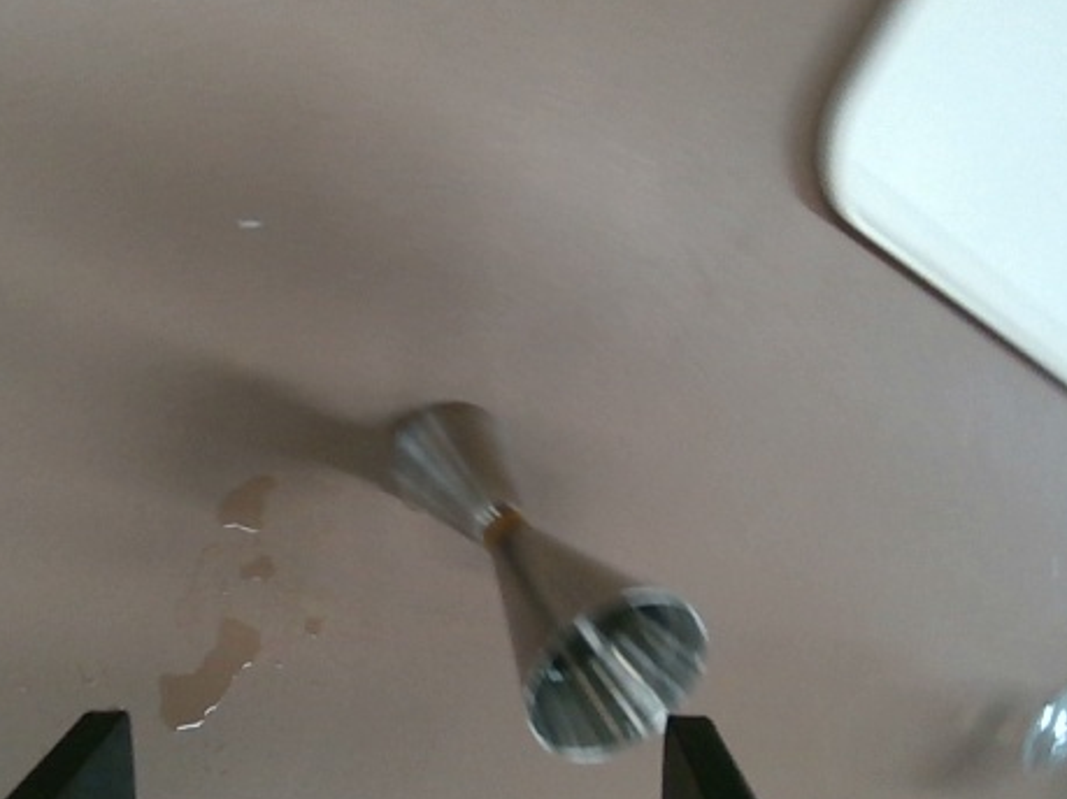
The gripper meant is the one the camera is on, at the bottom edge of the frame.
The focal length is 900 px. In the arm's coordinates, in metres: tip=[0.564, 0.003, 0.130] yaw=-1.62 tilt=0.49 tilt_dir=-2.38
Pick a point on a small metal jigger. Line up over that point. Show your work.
Small metal jigger: at (610, 649)
Where the gripper would land: (260, 464)
Gap right in the picture ≈ 0.065 m
Gap up in the picture ≈ -0.016 m
Picture right, in the arm's axes = (cos(yaw), sin(yaw)) = (cos(-1.62), sin(-1.62)) = (-0.049, -0.999)
Picture up, in the arm's axes = (-sin(yaw), cos(yaw)) = (0.999, -0.049)
Move = gap right × picture right + gap up × picture up = 0.065 × (-0.049, -0.999) + (-0.016) × (0.999, -0.049) = (-0.019, -0.064) m
New position = tip + move = (0.564, 0.003) + (-0.019, -0.064) = (0.545, -0.061) m
Distance to move = √((-0.019)² + (-0.064)²) = 0.067 m
Lined up already (within 0.02 m)? 0.067 ≥ 0.02, so no
